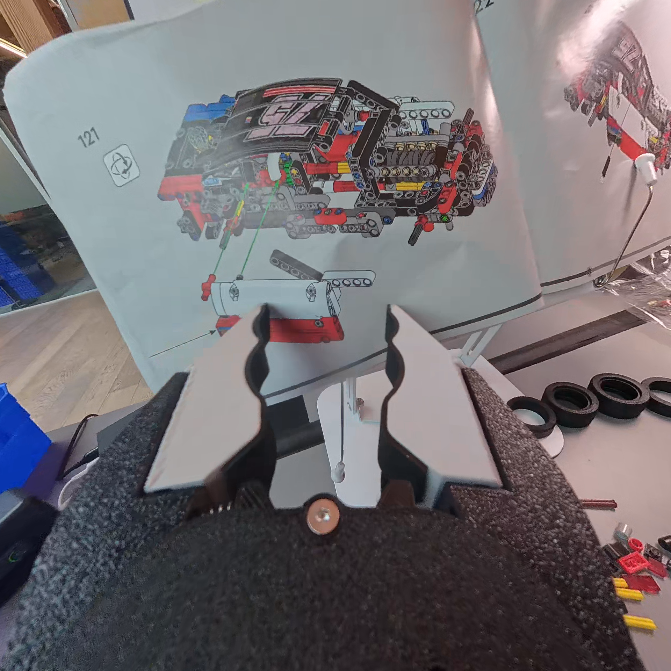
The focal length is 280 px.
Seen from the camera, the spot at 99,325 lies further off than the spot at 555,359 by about 82.3 inches.
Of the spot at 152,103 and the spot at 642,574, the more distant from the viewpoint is the spot at 642,574.
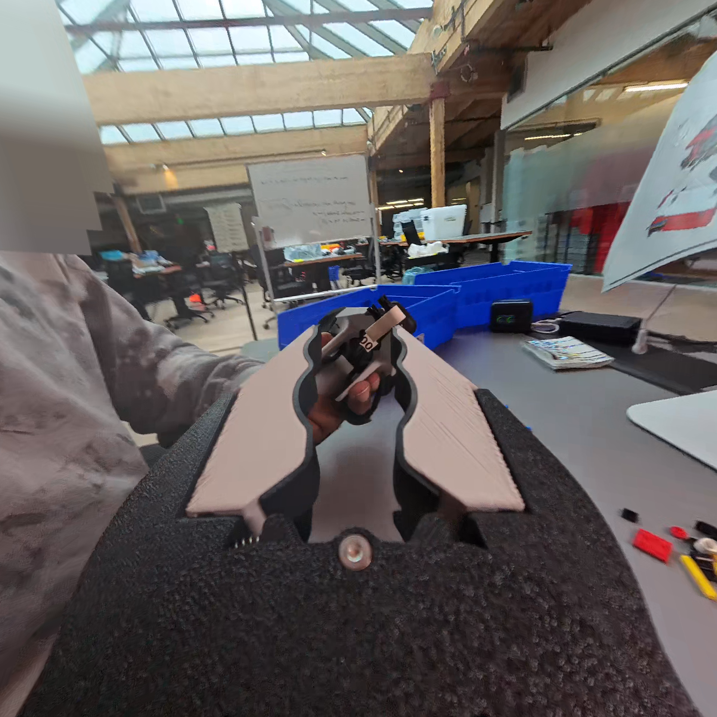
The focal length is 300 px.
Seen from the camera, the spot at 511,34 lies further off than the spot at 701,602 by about 161.6 inches.
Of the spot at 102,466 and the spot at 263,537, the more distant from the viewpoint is the spot at 102,466.
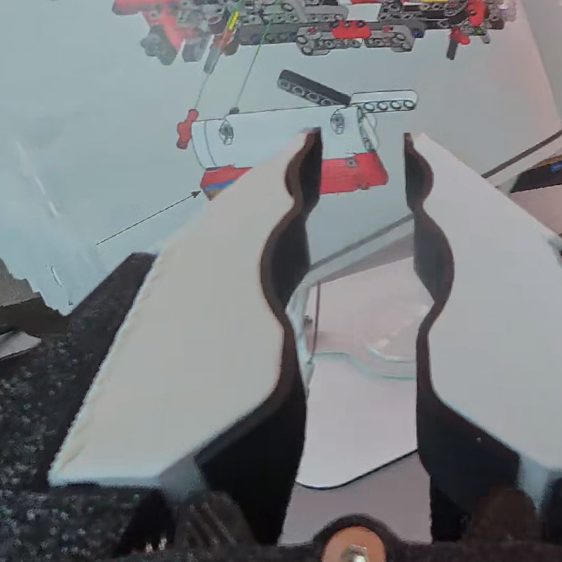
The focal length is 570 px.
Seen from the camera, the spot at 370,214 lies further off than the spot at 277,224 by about 4.7 inches.
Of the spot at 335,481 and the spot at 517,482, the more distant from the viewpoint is the spot at 335,481.
